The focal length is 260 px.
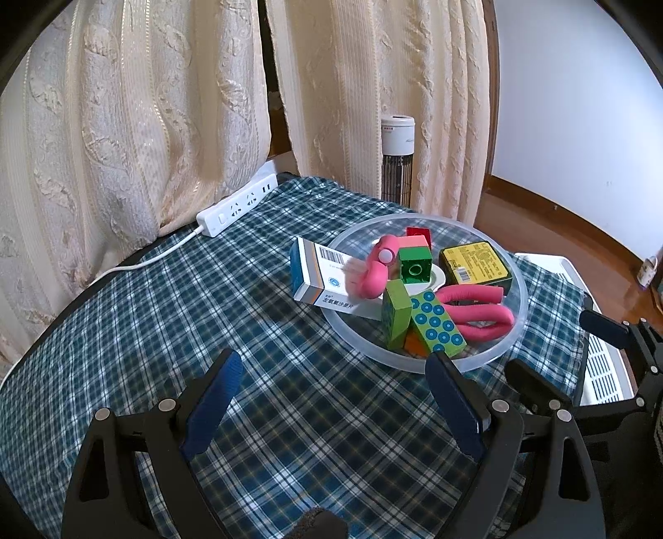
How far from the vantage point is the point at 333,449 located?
162 mm

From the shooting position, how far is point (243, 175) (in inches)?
15.64

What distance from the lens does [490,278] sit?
0.726 feet

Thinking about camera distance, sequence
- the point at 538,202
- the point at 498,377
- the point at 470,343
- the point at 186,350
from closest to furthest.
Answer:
the point at 498,377, the point at 470,343, the point at 186,350, the point at 538,202

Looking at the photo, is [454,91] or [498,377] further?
[454,91]

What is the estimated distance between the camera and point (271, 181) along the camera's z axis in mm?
480

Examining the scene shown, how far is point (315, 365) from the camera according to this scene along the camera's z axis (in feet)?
0.719

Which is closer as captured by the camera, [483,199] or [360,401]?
[360,401]

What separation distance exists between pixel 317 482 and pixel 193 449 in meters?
0.128

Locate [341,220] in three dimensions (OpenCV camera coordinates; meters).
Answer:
(0.014, -0.093, 0.389)

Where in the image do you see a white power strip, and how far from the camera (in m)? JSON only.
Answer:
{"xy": [236, 205], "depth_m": 0.425}

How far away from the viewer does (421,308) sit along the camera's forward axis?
20.0 centimetres

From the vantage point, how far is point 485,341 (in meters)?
0.211

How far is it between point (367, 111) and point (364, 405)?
21.26 inches

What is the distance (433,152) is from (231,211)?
884 mm

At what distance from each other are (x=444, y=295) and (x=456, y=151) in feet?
3.623

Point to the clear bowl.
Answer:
[518,315]

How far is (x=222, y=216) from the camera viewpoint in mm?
403

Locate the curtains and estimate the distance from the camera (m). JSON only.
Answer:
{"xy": [145, 125], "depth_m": 0.274}

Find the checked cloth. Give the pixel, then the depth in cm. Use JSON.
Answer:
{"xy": [166, 332], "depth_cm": 25.8}

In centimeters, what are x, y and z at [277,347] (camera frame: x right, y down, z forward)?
(-5.3, 6.4, 23.5)
